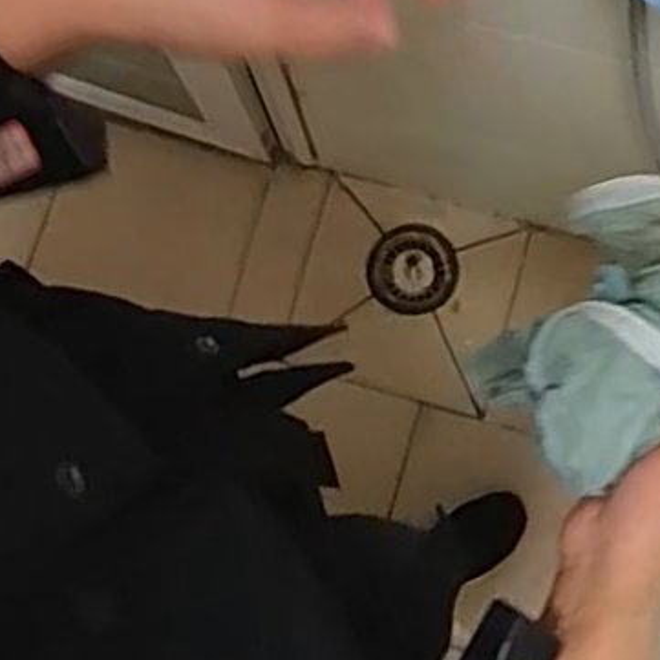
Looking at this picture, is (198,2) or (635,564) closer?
(198,2)

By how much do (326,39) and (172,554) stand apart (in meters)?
0.214

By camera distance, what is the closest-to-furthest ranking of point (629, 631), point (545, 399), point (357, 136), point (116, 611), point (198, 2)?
point (116, 611) → point (198, 2) → point (629, 631) → point (545, 399) → point (357, 136)

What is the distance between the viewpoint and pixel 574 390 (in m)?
0.500

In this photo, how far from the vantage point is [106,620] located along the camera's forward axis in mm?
289

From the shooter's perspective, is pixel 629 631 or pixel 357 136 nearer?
pixel 629 631

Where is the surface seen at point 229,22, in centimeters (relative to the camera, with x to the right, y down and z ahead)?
(-4.0, -12.2, 40.9)

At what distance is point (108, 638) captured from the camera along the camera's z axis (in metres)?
0.286

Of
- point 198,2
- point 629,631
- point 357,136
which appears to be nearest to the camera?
point 198,2

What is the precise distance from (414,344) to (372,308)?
8.6 cm

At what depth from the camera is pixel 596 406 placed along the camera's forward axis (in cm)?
49.5

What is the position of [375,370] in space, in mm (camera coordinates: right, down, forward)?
(67, 58, 1519)

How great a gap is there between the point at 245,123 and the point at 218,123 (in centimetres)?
3.8

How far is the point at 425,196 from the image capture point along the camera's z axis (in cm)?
151.4

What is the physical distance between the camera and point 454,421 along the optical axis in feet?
4.875

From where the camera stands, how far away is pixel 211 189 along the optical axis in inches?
60.44

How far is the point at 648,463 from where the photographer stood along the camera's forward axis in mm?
492

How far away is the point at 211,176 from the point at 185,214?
0.231 feet

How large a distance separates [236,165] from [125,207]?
0.584 ft

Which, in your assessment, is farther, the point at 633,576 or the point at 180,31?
the point at 633,576

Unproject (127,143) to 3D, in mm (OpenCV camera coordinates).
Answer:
(-285, -264, 1479)

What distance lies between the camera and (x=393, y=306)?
1541mm

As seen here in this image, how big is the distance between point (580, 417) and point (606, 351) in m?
0.034
